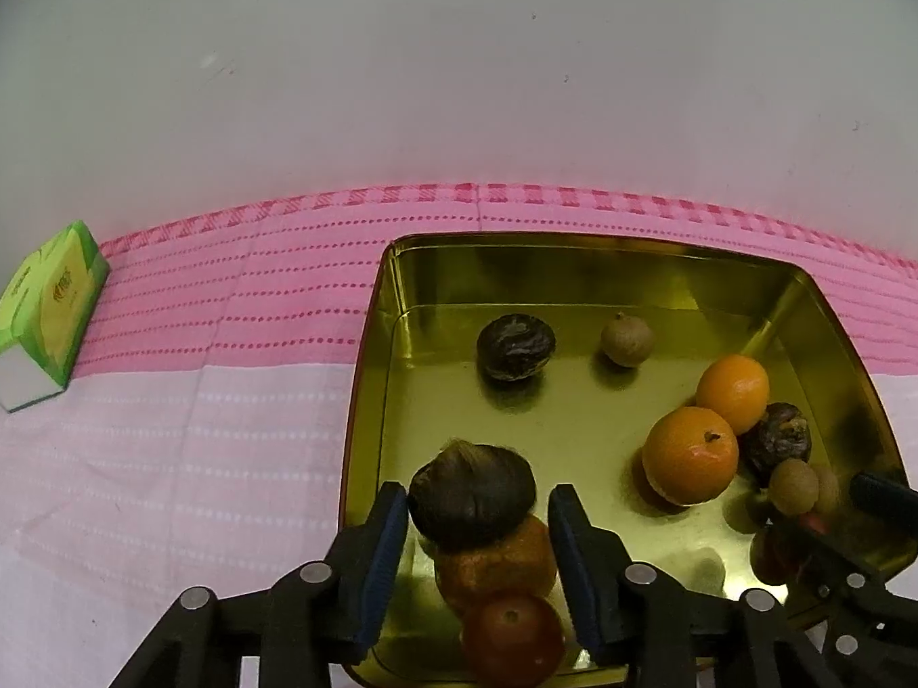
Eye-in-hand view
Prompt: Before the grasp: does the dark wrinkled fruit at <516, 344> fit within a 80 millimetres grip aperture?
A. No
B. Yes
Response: B. Yes

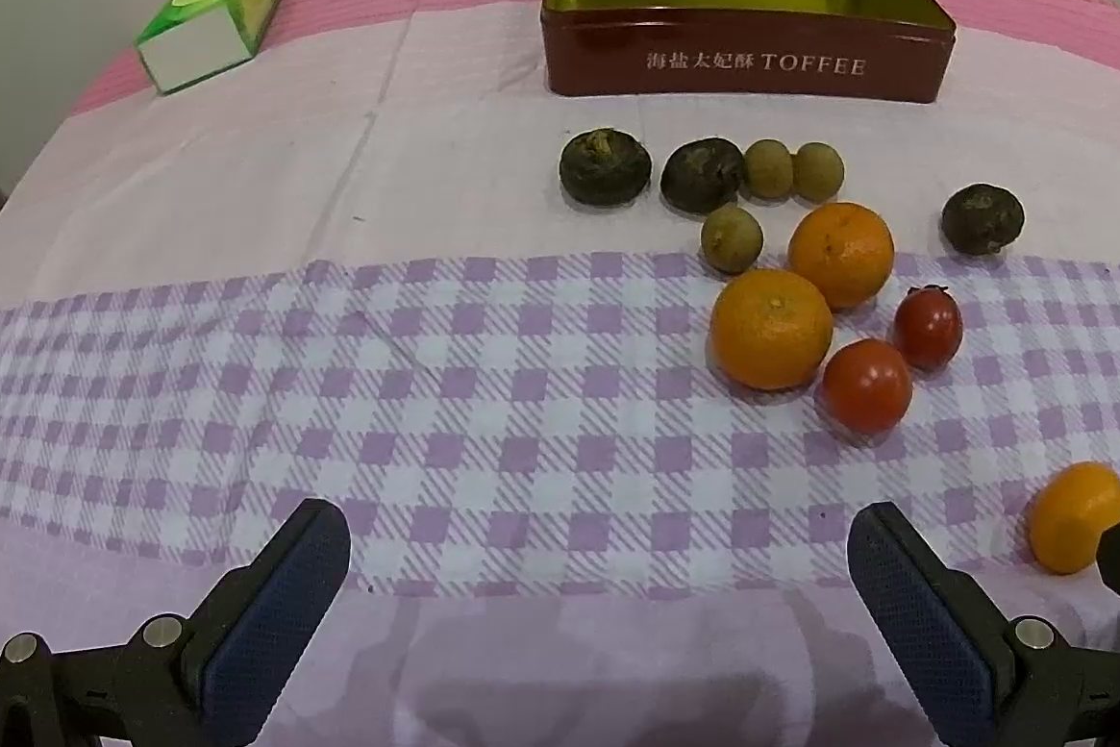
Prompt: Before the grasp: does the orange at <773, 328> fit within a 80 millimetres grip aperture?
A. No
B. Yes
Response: B. Yes

